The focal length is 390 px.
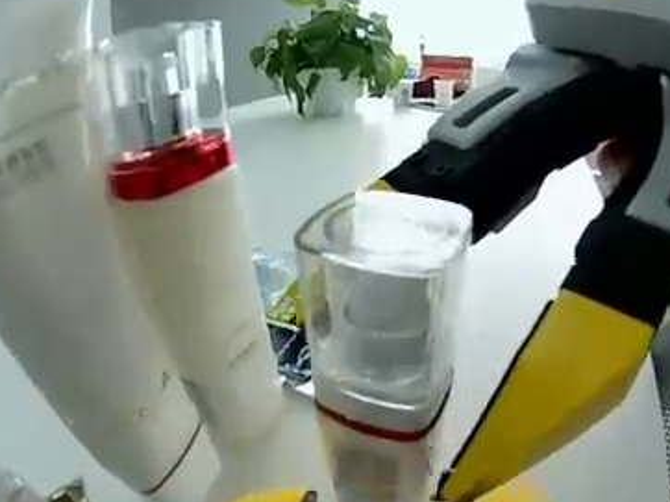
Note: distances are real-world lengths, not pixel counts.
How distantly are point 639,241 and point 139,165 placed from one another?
122 millimetres

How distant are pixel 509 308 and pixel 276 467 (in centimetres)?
17.2

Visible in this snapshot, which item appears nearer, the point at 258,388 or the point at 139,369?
the point at 139,369

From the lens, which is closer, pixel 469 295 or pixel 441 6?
pixel 469 295

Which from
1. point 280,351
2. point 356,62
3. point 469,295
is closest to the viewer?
point 280,351

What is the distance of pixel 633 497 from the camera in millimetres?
105

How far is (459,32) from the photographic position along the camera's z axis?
1980 mm

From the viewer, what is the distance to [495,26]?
1.875 metres

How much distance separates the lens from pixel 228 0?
7.830 feet

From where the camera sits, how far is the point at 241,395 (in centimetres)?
14.5

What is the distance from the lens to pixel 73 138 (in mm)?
79

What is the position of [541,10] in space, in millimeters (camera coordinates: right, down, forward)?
(63, -82, 97)

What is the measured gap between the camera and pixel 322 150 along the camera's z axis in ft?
2.021

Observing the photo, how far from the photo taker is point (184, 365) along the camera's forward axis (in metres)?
0.125

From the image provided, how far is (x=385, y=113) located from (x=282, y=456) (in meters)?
0.922

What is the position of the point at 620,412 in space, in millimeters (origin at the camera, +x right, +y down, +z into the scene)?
(145, 79, 147)

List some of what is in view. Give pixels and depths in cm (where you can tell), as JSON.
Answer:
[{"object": "potted plant", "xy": [334, 58], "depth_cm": 83.7}, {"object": "tall white tube", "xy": [37, 206]}, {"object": "clear square cap", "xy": [380, 339]}, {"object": "red collar", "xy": [173, 169], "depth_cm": 10.1}]

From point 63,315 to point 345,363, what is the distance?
0.069m
